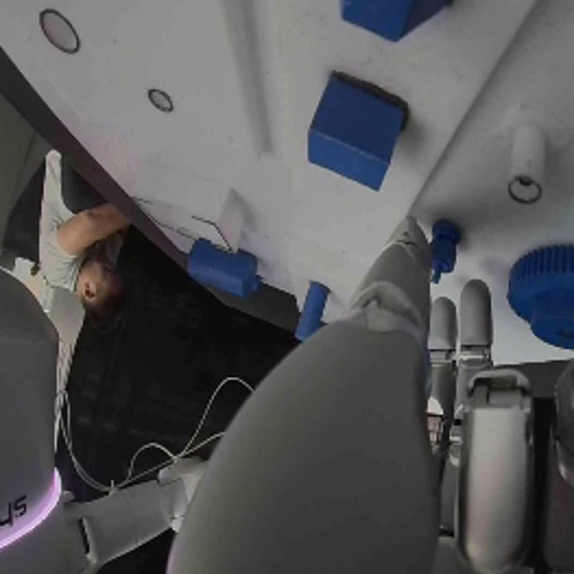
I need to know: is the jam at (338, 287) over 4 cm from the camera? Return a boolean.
Can't see any jam.
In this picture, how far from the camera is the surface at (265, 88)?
Roughly 10.2 cm.
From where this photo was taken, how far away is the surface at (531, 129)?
Roughly 6.0 cm.
